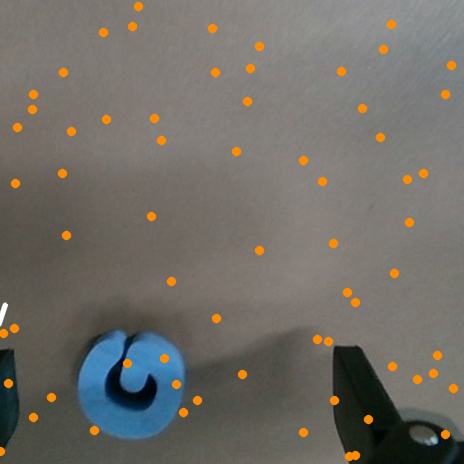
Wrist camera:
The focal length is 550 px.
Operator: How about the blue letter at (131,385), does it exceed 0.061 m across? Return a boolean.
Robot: false
